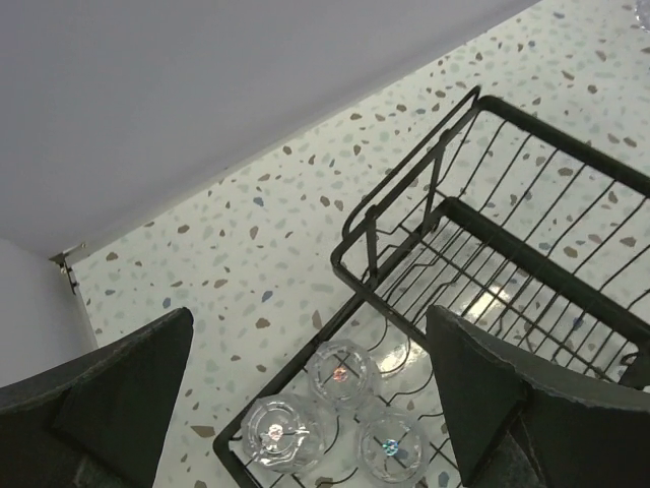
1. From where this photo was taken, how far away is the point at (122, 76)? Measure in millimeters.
About 467 millimeters.
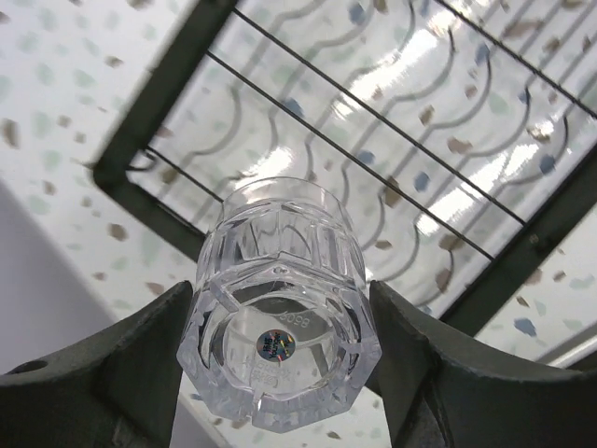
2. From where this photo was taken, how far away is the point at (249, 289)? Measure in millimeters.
About 111 millimeters.
